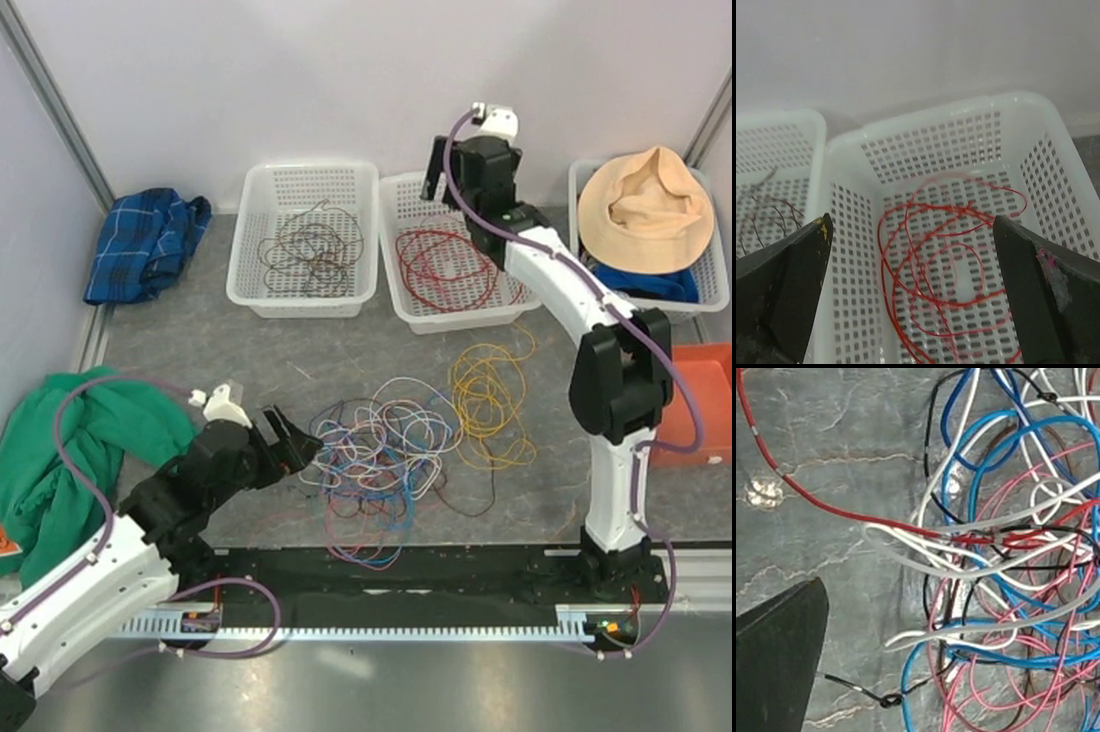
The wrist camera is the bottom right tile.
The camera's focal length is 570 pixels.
the spot at column 797, row 614 or the spot at column 900, row 625 nearer to camera
Use a full sentence.
Between the spot at column 797, row 614 and the spot at column 900, row 625, the one more in the foreground is the spot at column 797, row 614.
the spot at column 945, row 552 or the spot at column 783, row 606 nearer to camera
Use a full sentence.
Between the spot at column 945, row 552 and the spot at column 783, row 606, the one more in the foreground is the spot at column 783, row 606.
the spot at column 742, row 411 or the spot at column 853, row 609 nearer to camera
Use a full sentence.
Between the spot at column 742, row 411 and the spot at column 853, row 609, the one more in the foreground is the spot at column 742, row 411.
The spot at column 777, row 584 — depth? Use a full sentence.
Measured from the camera, the spot at column 777, row 584 is 7.8 in away.
Can you estimate how far the spot at column 945, row 552 is from the spot at column 853, row 609? Use a full sentence.
The distance of the spot at column 853, row 609 from the spot at column 945, row 552 is about 1.7 in.
